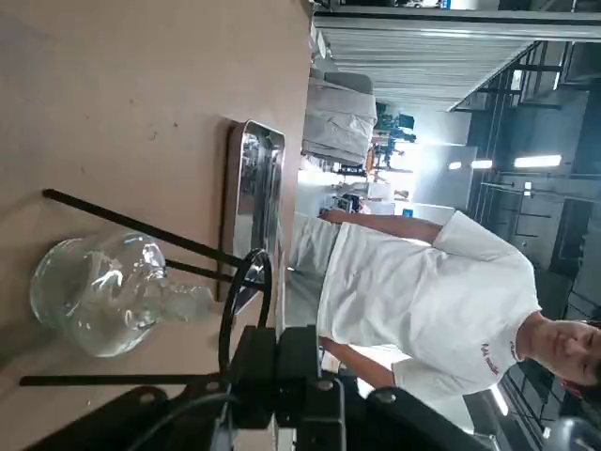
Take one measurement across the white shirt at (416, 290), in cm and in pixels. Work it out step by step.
Real size ≈ 54.8 cm
Edges: (337, 239), (515, 355)
Size in the image = √((515 − 337)² + (355 − 239)²) = 212 px
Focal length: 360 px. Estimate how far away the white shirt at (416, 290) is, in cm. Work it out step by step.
Depth = focal length × real size ÷ size in the image = 360 × 54.8 ÷ 212 = 93.1 cm
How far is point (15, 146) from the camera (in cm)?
19.0
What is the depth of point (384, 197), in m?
5.74
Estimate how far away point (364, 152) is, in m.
1.79
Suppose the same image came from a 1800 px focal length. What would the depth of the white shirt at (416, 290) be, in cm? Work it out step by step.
Depth = focal length × real size ÷ size in the image = 1800 × 54.8 ÷ 212 = 465.3 cm
